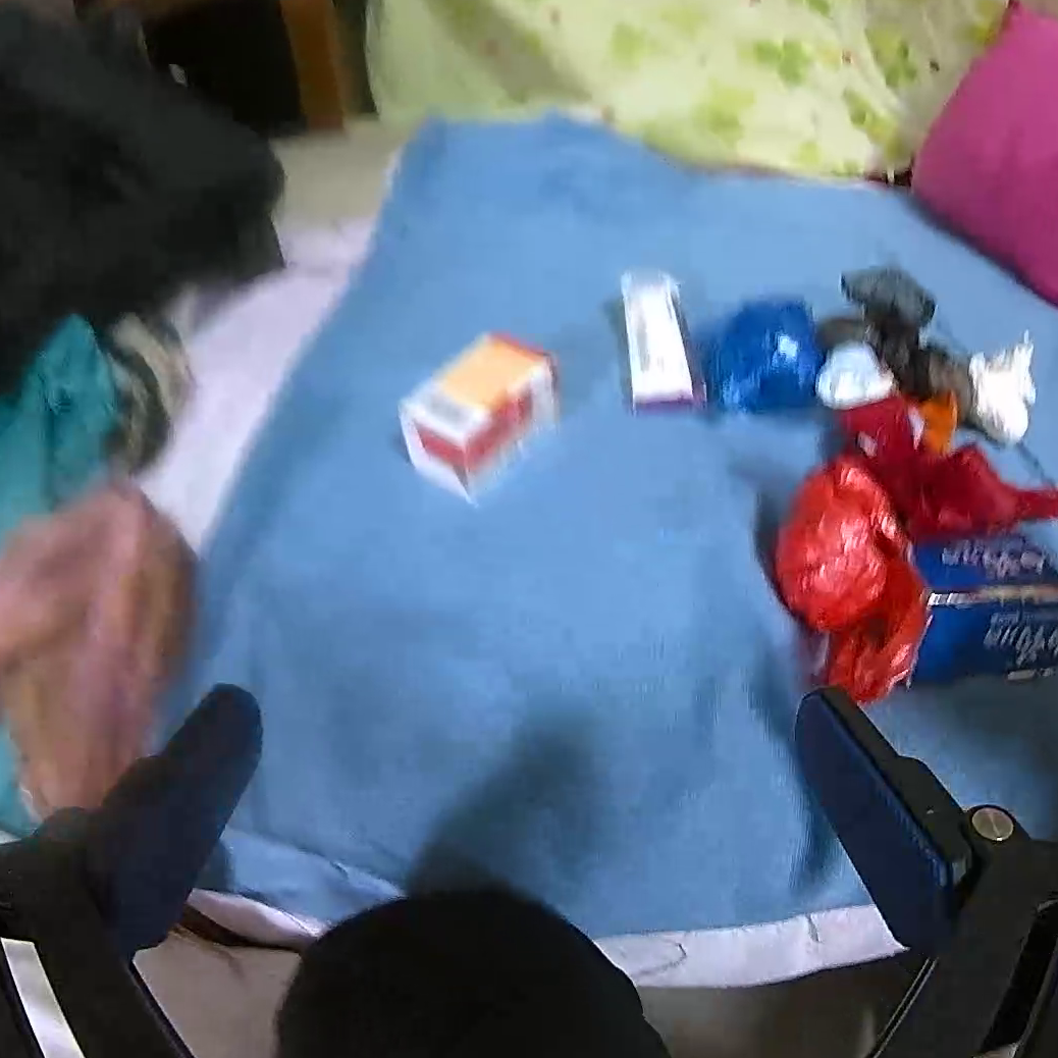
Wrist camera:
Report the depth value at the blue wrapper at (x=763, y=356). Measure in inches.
13.2 in.
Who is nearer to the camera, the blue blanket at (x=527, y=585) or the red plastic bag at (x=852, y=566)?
The red plastic bag.
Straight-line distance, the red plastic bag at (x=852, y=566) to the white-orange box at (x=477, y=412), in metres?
0.195 m.
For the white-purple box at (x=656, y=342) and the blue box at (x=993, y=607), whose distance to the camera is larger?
The white-purple box.
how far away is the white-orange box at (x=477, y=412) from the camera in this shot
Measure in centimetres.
31.5 cm.
